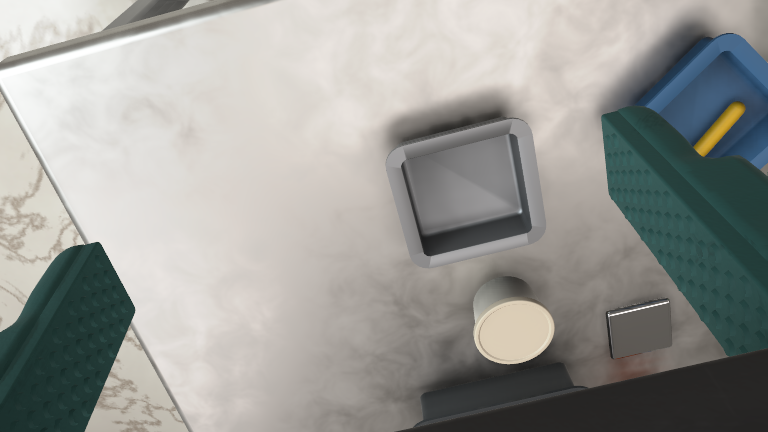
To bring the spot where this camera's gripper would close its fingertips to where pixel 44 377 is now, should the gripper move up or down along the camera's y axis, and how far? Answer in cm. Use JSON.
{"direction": "down", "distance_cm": 2.8}

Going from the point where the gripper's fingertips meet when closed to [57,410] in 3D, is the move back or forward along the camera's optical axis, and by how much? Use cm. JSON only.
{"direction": "back", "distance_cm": 3.1}

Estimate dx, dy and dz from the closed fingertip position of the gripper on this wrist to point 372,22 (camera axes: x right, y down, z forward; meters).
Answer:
(-0.006, -0.212, 0.602)

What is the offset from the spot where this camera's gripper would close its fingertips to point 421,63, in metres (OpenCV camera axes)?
(0.049, -0.173, 0.628)

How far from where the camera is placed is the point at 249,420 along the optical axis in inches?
40.65

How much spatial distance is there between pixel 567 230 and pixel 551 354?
8.25 inches

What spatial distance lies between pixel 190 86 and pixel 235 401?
0.48 metres

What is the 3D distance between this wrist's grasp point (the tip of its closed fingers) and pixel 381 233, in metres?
0.73

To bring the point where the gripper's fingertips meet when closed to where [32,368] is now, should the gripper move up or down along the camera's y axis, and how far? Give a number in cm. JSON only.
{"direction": "down", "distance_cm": 2.6}

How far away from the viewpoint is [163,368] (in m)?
0.97

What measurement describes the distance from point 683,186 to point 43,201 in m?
1.81

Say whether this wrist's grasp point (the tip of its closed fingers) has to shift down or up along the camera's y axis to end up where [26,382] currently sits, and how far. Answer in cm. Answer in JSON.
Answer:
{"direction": "down", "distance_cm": 2.8}

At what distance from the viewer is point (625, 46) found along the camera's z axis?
30.88 inches

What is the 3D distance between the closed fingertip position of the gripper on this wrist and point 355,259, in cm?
75.4

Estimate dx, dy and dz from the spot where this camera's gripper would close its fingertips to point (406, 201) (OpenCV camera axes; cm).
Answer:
(3.3, -1.7, 65.6)

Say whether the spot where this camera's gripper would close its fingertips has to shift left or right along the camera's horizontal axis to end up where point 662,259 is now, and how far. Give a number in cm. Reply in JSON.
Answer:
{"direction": "right", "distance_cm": 5.7}

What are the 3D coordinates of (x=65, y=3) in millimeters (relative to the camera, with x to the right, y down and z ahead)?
(-679, -453, 1470)

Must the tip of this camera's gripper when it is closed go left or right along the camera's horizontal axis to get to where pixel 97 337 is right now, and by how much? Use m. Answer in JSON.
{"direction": "left", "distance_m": 0.052}

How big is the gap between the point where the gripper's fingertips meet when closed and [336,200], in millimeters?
709

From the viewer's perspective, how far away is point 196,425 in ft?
3.38
